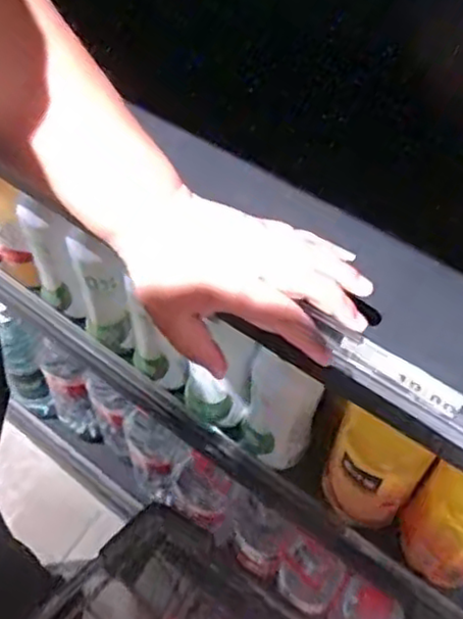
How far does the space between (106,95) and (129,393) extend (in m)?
0.55

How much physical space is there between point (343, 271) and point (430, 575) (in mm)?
435

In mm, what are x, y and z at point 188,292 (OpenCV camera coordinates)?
(-29, -13, 457)

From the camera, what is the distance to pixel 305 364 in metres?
0.54

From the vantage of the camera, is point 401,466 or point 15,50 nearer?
point 15,50

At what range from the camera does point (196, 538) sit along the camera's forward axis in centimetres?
60.2

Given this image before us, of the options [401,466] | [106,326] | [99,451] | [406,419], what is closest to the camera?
[406,419]

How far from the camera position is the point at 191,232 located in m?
0.46

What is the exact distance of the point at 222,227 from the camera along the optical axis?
472 mm

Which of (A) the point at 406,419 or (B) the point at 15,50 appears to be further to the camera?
(A) the point at 406,419

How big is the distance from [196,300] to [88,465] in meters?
0.91

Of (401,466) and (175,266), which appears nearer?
(175,266)

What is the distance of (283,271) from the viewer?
18.14 inches

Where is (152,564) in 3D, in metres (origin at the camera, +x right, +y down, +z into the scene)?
(-0.065, 0.201, 0.600)

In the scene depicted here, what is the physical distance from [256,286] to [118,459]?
881mm

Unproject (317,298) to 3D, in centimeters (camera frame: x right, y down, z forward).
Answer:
(5.9, -0.9, 46.7)

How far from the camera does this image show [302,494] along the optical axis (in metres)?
0.84

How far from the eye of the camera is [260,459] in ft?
2.81

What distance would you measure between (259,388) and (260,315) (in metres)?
0.31

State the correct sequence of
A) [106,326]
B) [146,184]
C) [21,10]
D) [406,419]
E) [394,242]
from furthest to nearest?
[106,326]
[394,242]
[406,419]
[146,184]
[21,10]

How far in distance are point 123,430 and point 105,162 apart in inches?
27.05

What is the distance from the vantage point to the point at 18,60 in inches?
16.25

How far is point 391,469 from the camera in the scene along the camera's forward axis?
2.232ft
